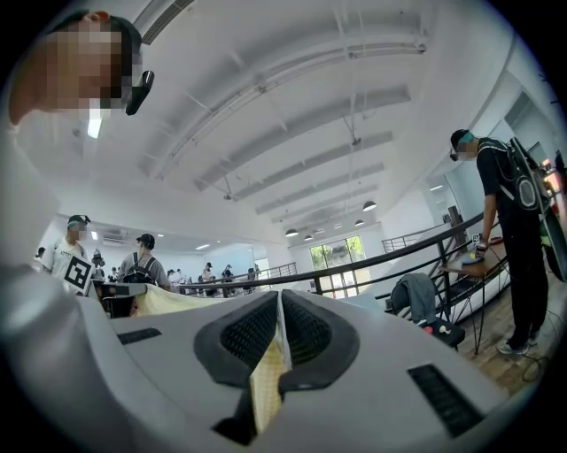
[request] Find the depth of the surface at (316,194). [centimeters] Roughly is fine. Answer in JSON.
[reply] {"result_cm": 535}
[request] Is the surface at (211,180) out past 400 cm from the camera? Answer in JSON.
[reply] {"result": false}
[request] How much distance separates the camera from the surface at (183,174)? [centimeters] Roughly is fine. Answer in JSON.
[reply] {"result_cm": 283}
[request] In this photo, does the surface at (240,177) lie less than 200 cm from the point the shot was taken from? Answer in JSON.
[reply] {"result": false}
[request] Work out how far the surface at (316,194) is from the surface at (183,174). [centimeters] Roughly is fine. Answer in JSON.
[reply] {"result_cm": 465}
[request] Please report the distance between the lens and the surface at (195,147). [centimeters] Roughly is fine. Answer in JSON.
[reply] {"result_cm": 225}
